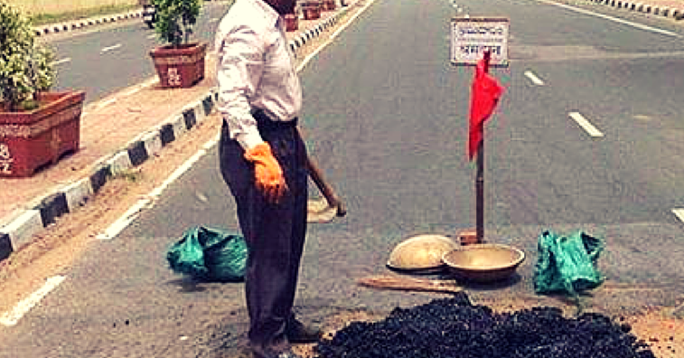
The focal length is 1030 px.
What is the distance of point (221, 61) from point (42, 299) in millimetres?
2075

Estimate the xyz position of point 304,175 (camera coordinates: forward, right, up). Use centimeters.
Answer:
(451, -16, 1)

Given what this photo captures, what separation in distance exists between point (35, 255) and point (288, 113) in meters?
2.84

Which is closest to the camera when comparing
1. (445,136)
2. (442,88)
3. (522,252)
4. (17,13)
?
(522,252)

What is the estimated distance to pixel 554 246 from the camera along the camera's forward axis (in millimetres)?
5189

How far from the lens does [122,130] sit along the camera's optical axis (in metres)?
10.9

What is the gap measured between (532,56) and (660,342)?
14129 mm

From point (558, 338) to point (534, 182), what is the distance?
3489mm

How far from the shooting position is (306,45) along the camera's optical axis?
22615 millimetres

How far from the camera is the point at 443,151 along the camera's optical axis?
30.2 ft

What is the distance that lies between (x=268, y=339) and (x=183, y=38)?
12978 mm

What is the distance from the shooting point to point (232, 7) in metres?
4.26

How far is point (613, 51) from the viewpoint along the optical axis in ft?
60.8

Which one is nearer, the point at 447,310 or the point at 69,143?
the point at 447,310

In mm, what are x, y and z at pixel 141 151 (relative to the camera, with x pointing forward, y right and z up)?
(9672, -1862, 257)

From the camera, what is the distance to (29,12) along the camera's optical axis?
889 cm

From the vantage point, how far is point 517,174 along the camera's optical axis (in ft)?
26.4

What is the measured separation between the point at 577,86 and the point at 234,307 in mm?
9345

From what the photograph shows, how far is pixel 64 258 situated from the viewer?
6.34m

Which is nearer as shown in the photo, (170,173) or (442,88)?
(170,173)

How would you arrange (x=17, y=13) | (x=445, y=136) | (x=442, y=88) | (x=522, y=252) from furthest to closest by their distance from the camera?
(x=442, y=88) > (x=445, y=136) > (x=17, y=13) > (x=522, y=252)

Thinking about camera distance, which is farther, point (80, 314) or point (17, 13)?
point (17, 13)

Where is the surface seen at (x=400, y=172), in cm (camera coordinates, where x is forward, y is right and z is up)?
(836, 48, 6)
